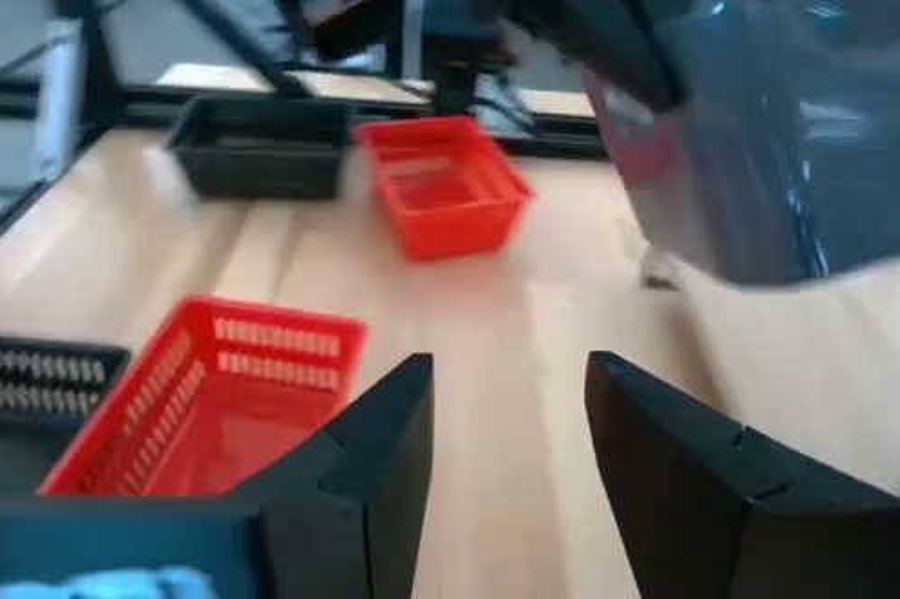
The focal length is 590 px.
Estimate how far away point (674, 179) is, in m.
0.181
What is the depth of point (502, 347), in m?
0.409
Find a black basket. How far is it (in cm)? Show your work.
Location: (280, 130)
Opposite edges: (168, 147), (347, 147)
Apparent size = 347 − 168 = 179 px
Actual size ≈ 16.5 cm
Depth = focal length × actual size ÷ apparent size = 590 × 16.5 ÷ 179 = 54.4 cm
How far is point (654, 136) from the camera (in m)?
0.180
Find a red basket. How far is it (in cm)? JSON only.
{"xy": [451, 189], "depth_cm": 56.2}
